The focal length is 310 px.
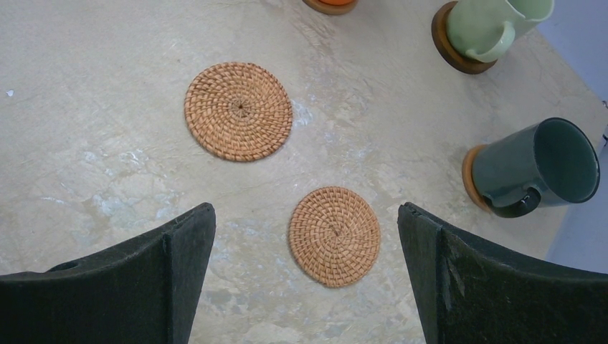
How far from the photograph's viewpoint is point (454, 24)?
1.323 feet

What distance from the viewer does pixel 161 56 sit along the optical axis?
30.5cm

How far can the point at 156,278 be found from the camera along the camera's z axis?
0.09 m

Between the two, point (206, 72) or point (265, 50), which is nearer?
point (206, 72)

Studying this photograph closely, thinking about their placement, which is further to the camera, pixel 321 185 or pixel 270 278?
pixel 321 185

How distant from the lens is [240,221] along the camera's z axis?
0.29 meters

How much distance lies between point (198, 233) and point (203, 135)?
189 mm

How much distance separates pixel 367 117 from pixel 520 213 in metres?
0.18

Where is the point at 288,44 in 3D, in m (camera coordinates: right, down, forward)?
(-0.024, -0.151, 0.352)

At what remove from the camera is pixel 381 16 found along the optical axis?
0.40 m

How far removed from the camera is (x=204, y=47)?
32.0 cm

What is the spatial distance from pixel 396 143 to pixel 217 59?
219mm

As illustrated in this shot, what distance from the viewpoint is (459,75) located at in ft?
1.39

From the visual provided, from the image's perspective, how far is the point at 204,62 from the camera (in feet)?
1.04

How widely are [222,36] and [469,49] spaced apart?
0.31 meters

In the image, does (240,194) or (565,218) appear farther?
(565,218)

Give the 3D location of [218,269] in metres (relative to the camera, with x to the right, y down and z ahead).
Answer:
(-0.082, 0.083, 0.278)

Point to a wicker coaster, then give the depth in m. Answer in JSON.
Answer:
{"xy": [335, 235], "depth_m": 0.313}
